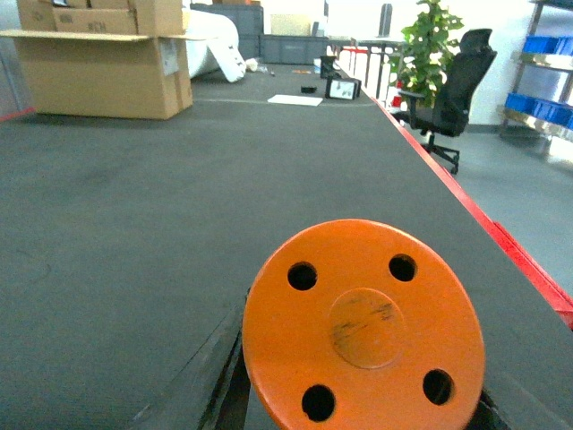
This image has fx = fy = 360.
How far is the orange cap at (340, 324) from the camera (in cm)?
6.9
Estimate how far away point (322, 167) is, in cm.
86.0
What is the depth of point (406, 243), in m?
0.072
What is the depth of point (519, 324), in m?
0.419
